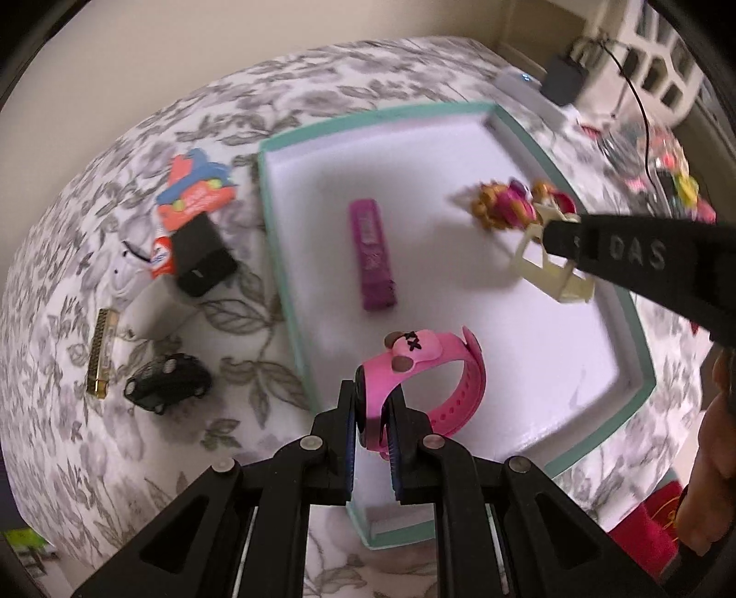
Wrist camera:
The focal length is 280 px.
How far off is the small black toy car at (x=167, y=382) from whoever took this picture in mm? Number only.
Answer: 143
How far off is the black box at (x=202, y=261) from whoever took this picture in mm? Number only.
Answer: 164
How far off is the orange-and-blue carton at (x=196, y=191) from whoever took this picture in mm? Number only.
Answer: 185
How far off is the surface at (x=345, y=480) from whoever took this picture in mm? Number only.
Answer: 70
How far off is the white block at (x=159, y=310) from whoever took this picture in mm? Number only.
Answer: 147
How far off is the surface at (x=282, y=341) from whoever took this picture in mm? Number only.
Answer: 176
